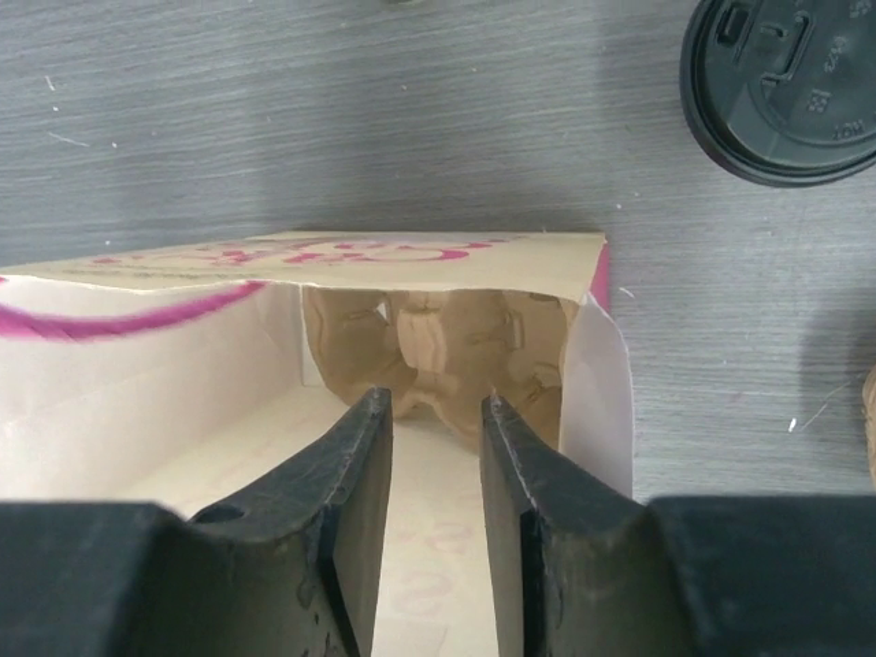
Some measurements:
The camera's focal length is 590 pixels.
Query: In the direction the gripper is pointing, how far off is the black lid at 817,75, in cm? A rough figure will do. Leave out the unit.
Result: 12
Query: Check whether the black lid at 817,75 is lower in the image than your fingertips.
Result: no
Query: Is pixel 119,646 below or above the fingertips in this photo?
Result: below
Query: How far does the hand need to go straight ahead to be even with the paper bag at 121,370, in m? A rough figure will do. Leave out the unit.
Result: 0.07
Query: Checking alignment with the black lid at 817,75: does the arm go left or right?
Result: right
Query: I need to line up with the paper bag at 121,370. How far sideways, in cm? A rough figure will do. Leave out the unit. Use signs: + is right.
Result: -14
